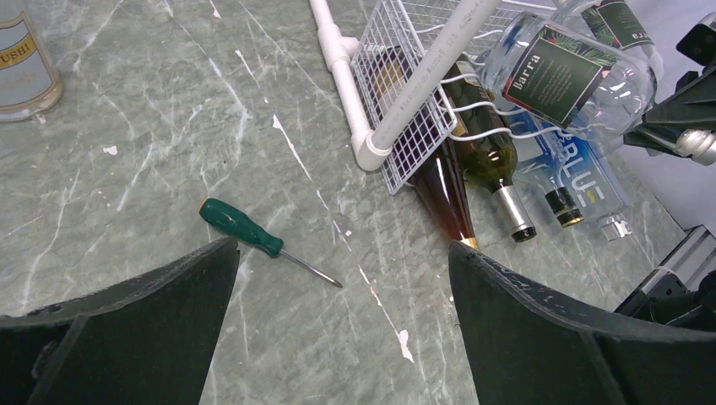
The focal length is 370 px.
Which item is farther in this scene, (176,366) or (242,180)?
(242,180)

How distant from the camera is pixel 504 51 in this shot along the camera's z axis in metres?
0.388

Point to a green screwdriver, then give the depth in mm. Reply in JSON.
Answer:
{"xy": [241, 226], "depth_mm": 354}

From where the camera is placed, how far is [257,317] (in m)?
0.343

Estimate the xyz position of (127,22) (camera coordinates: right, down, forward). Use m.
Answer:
(-0.283, -0.225, 0.443)

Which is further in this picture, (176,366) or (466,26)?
(466,26)

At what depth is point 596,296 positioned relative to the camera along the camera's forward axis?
1.646ft

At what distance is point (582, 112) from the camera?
1.201 ft

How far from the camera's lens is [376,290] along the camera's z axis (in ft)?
1.297

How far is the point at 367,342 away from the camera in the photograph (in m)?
0.368

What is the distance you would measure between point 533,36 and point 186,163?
1.276 ft

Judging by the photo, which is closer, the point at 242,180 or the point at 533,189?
the point at 242,180

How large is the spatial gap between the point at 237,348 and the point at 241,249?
9.4 cm

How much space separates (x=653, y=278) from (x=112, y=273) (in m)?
0.718

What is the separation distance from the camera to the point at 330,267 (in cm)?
39.1

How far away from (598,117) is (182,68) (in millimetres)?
467

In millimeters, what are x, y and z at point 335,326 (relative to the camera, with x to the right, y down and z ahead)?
(-21, 122, 364)

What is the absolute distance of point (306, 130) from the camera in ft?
1.513
